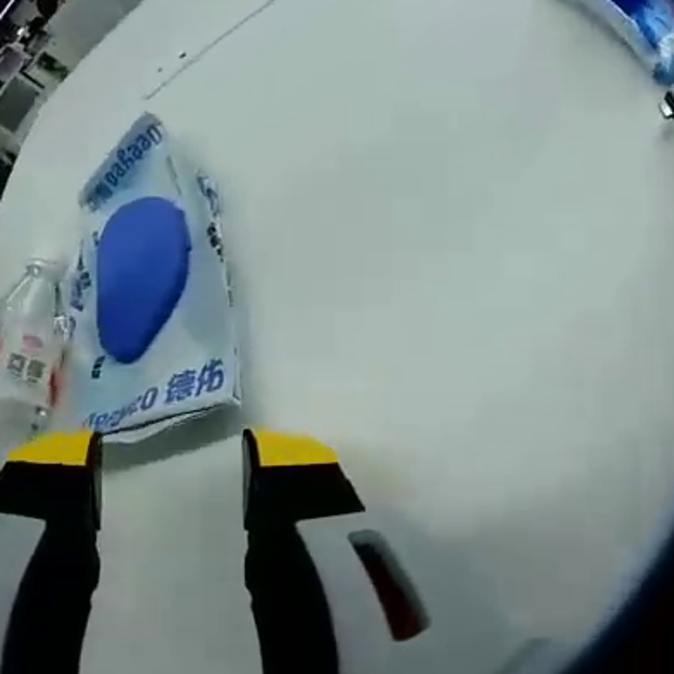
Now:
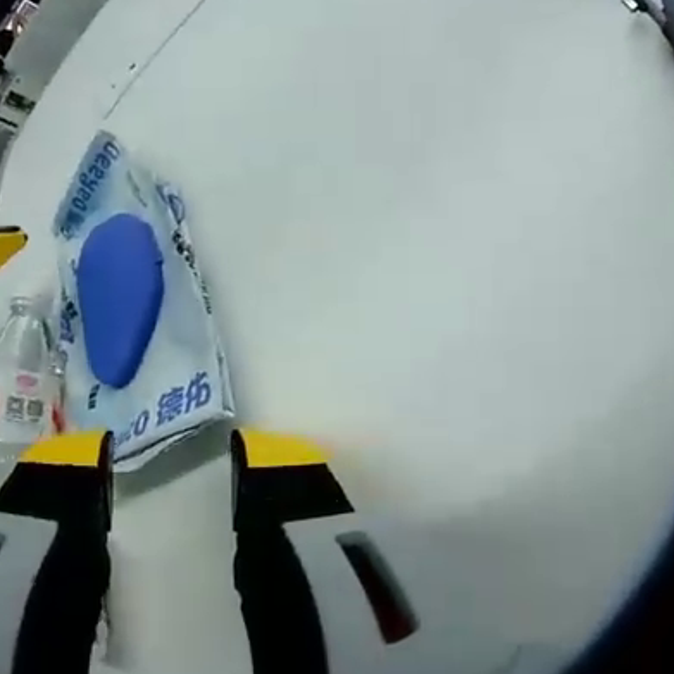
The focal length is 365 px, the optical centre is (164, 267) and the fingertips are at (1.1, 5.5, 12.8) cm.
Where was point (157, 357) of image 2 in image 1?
[172, 339]
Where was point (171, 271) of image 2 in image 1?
[199, 260]
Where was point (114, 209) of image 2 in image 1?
[148, 190]
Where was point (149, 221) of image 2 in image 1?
[183, 208]
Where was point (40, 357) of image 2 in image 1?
[48, 320]
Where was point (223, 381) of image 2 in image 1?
[236, 370]
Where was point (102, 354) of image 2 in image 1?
[113, 327]
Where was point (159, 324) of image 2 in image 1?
[178, 308]
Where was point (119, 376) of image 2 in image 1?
[129, 351]
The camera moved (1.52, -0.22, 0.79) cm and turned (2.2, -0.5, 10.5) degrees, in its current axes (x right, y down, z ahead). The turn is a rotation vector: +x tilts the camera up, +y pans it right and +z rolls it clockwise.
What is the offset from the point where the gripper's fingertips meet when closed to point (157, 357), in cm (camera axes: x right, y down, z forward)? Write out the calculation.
Same point in image 1: (172, 339)
Lens distortion: small
Corrected for the turn = (172, 339) rotated by (-2.2, 0.5, -10.5) degrees = (190, 351)
Shift in x = 190 - 157 = 33 px
Pixels from centre = 190 - 164 = 26 px
Depth = (focal length * move right - pixels from centre * move ahead) / shift = (365 * 1.52 - 26 * 0.79) / 33 = (554.8 - 20.54) / 33 = 534.26 / 33 = 16.2 cm
Right of the camera = (x - centre x) * depth / focal length = (157 - 164) * 16.2 / 365 = -0.3 cm
Down from the camera = (y - centre y) * depth / focal length = (357 - 267) * 16.2 / 365 = 4.0 cm
Offset = (right, down, depth) - fingertips = (-0.3, 4.0, 16.2) - (1.1, 5.5, 12.8) = (-1.4, -1.5, 3.4) cm
Would the fingertips close on that exact spot? no
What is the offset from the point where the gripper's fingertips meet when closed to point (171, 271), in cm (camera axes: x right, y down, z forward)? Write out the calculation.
Same point in image 1: (199, 260)
Lens distortion: small
Corrected for the turn = (199, 260) rotated by (-2.2, 0.5, -10.5) degrees = (202, 267)
Shift in x = 202 - 171 = 31 px
Pixels from centre = 202 - 164 = 38 px
Depth = (focal length * move right - pixels from centre * move ahead) / shift = (365 * 1.52 - 38 * 0.79) / 31 = (554.8 - 30.02) / 31 = 524.78 / 31 = 16.9 cm
Right of the camera = (x - centre x) * depth / focal length = (171 - 164) * 16.9 / 365 = 0.3 cm
Down from the camera = (y - centre y) * depth / focal length = (271 - 267) * 16.9 / 365 = 0.2 cm
Offset = (right, down, depth) - fingertips = (0.3, 0.2, 16.9) - (1.1, 5.5, 12.8) = (-0.8, -5.3, 4.1) cm
Would the fingertips close on that exact spot? no
